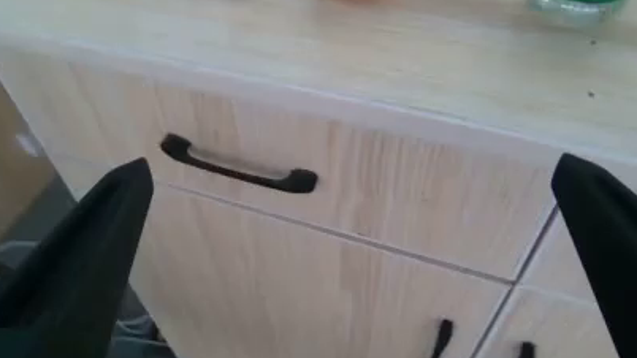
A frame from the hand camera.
Camera-to-drawer handle at column 238, row 168 range? [centimeters] No need to be exact. Write numbers in words.
Answer: forty-two centimetres
What is the distance between the spot at pixel column 203, row 37 and the drawer handle at column 238, row 168, measured point to point? [centimeters] No need to be exact. Write numbers in words.
Answer: ten centimetres
Compute the depth of the spot at pixel column 187, row 102 in camera coordinates. [centimeters] No need to be exact. Write numbers in words.
Answer: thirty-seven centimetres
Where along the depth axis is the spot at pixel column 292, row 133, counting from the camera? [centimeters] No need to be exact. Write numbers in words.
Answer: thirty-seven centimetres
